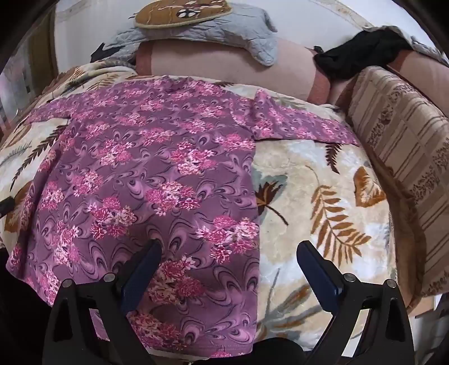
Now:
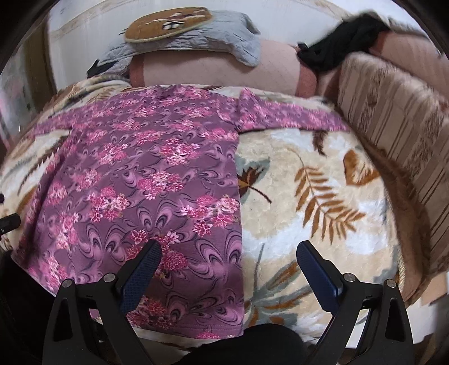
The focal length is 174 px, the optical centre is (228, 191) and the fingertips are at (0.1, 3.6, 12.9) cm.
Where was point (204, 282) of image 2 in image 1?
[222, 309]
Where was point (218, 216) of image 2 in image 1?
[237, 242]
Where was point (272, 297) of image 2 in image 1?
[282, 317]
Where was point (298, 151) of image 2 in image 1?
[315, 169]
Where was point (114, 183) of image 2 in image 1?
[118, 192]
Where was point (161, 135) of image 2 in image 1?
[170, 135]
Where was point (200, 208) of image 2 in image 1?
[217, 230]
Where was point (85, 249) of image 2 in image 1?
[88, 269]
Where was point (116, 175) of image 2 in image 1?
[120, 183]
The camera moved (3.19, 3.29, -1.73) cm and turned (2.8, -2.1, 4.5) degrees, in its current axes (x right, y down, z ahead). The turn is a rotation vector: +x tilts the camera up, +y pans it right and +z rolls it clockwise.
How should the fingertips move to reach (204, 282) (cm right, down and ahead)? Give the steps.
Same point in image 1: (222, 309)
Lens distortion: too large to triangulate
Depth ≈ 15.9 cm
Right of the camera ≈ -2.4 cm
Down from the camera ≈ 9.4 cm
Offset = (right, down, depth) − fingertips = (-2.4, 9.4, 15.9) − (0.1, 3.6, 12.9) = (-2.5, 5.8, 3.0) cm
Would closing now pinch that exact spot? no
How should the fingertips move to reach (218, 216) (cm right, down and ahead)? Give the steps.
Same point in image 1: (237, 242)
Lens distortion: small
With the camera's turn undone = (237, 242) rotated by (-2.8, 2.1, -4.5) degrees = (248, 250)
Disparity in y = 250 − 216 = 34 px
Pixels from centre = 250 − 191 = 59 px
Depth = (focal length × move down − pixels from centre × move ahead) ÷ disparity = (174 × 3.29 − 59 × (-1.73)) ÷ 34 = (572.46 − (-102.07)) ÷ 34 = 674.53 ÷ 34 = 19.8 cm
Right of the camera = (x − centre x) × depth ÷ focal length = (218 − 228) × 19.8 ÷ 174 = -1.1 cm
Down from the camera = (y − centre y) × depth ÷ focal length = (216 − 191) × 19.8 ÷ 174 = 2.8 cm
Offset = (right, down, depth) − fingertips = (-1.1, 2.8, 19.8) − (0.1, 3.6, 12.9) = (-1.2, -0.8, 6.9) cm
Would closing now pinch that exact spot? no
